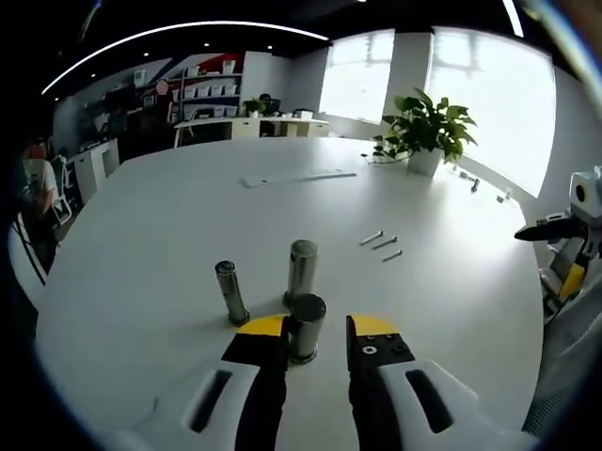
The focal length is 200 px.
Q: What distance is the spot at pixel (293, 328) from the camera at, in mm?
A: It's roughly 101 mm from the lens.
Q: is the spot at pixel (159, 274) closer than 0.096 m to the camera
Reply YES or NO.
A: NO
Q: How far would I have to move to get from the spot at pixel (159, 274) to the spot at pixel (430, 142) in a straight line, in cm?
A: About 82.5 cm, straight-line.
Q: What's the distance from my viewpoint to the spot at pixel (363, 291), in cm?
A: Around 19.3 cm.
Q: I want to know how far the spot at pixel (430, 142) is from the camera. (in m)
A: The depth is 0.595 m.
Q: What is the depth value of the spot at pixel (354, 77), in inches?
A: I'd estimate 110.2 in.
